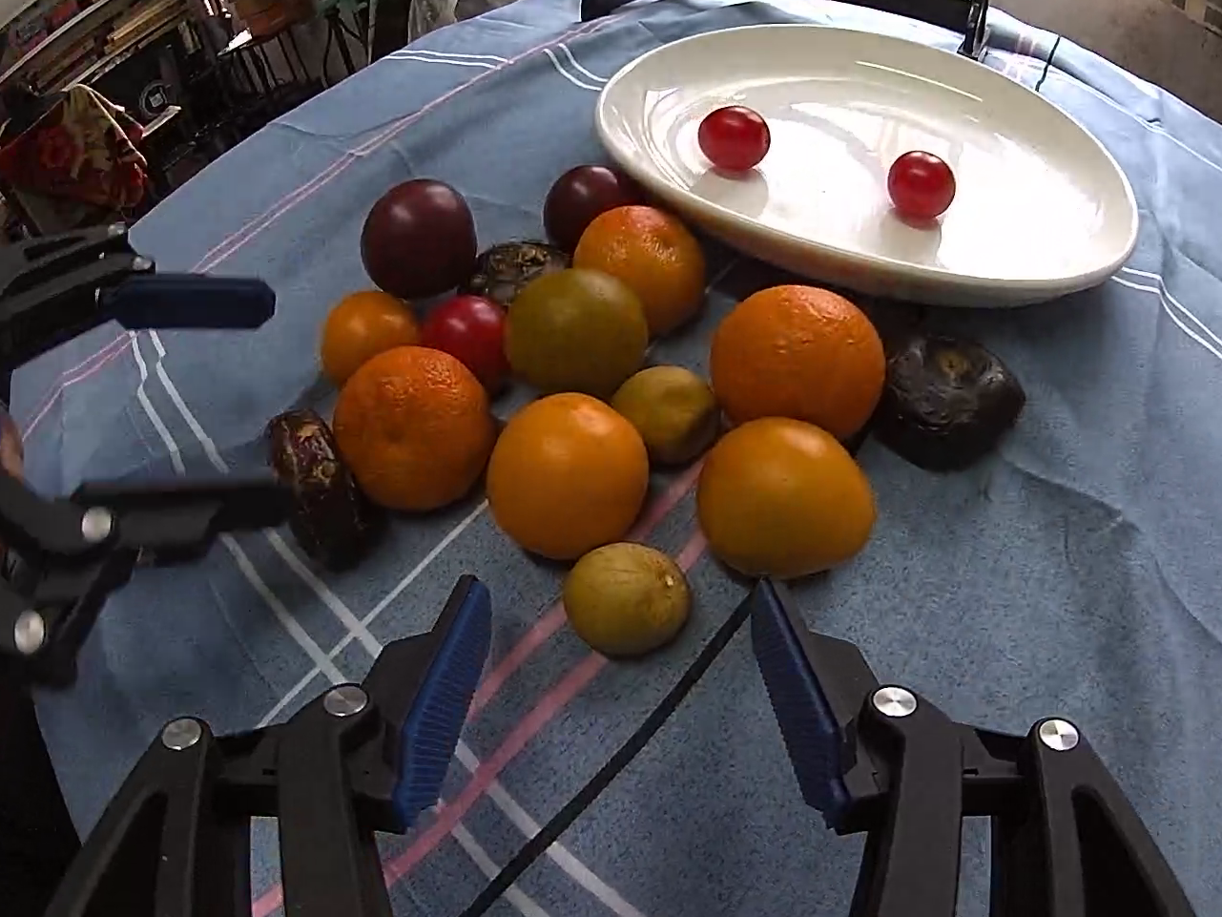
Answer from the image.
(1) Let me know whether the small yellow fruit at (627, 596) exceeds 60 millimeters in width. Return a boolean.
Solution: false
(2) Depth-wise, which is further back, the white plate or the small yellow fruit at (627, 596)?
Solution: the white plate
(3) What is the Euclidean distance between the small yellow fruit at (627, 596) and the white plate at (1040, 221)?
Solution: 240 millimeters
